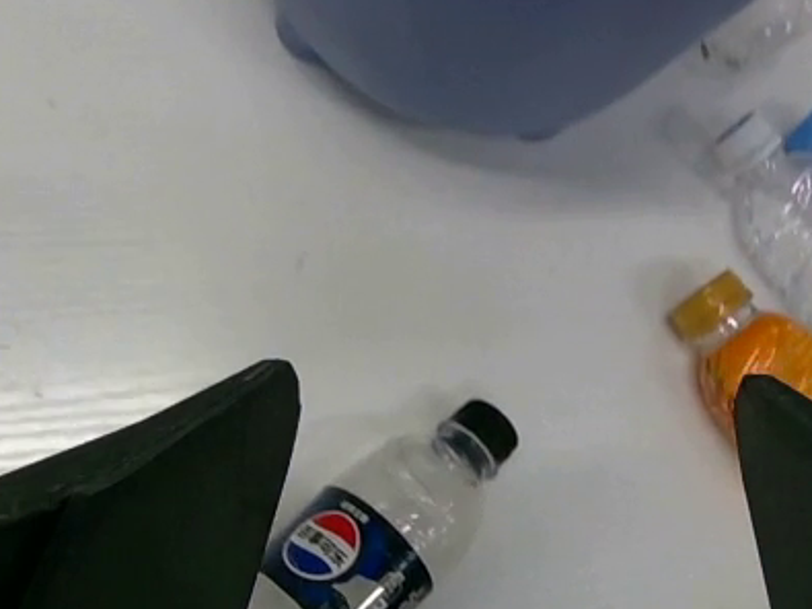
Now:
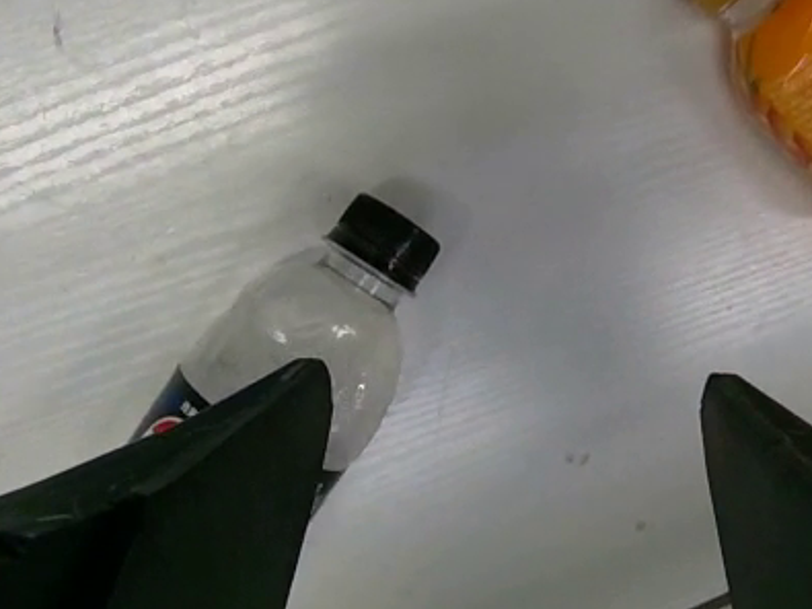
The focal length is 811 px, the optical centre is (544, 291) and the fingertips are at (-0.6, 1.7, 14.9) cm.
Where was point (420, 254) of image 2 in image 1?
[505, 444]
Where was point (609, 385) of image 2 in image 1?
[602, 601]
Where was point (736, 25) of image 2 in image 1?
[706, 348]
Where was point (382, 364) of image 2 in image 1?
[465, 522]
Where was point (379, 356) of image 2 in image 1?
[464, 515]
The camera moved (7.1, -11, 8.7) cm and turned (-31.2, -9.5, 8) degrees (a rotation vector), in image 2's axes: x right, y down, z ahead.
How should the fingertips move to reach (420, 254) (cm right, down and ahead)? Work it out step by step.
In image 1: (505, 444)
Lens distortion: small
Corrected for the turn = (505, 444) rotated by (31.2, 9.5, -8) degrees = (635, -18)
Shift in y = -18 − 254 = -272 px
Pixels from centre = -18 − 291 = -309 px
Depth = (focal length × move down − pixels from centre × move ahead) ÷ shift = (811 × (-11) − (-309) × 8.7) ÷ (-272) = (-8921 − (-2688.3)) ÷ (-272) = -6232.7 ÷ (-272) = 22.9 cm
Right of the camera = (x − centre x) × depth ÷ focal length = (420 − 544) × 22.9 ÷ 811 = -3.5 cm
Down from the camera = (y − centre y) × depth ÷ focal length = (254 − 291) × 22.9 ÷ 811 = -1.0 cm
Offset = (right, down, depth) − fingertips = (-3.5, -1.0, 22.9) − (-0.6, 1.7, 14.9) = (-2.9, -2.7, 8.0) cm
Between the fingers? no
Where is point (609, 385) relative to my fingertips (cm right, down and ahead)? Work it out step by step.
In image 1: (602, 601)
Lens distortion: small
Corrected for the turn = (602, 601) rotated by (31.2, 9.5, -8) degrees = (748, 126)
Shift in y = 126 − 385 = -259 px
Pixels from centre = 126 − 291 = -165 px
Depth = (focal length × move down − pixels from centre × move ahead) ÷ shift = (811 × (-11) − (-165) × 8.7) ÷ (-259) = (-8921 − (-1435.5)) ÷ (-259) = -7485.5 ÷ (-259) = 28.9 cm
Right of the camera = (x − centre x) × depth ÷ focal length = (609 − 544) × 28.9 ÷ 811 = 2.3 cm
Down from the camera = (y − centre y) × depth ÷ focal length = (385 − 291) × 28.9 ÷ 811 = 3.3 cm
Offset = (right, down, depth) − fingertips = (2.3, 3.3, 28.9) − (-0.6, 1.7, 14.9) = (2.9, 1.6, 14.0) cm
Between the fingers? no
